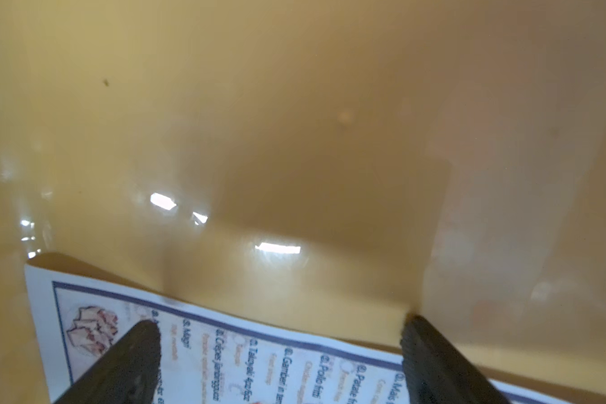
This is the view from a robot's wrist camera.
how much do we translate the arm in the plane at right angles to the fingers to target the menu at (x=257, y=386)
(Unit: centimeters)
left by 0.9 centimeters, down by 2.7 centimeters
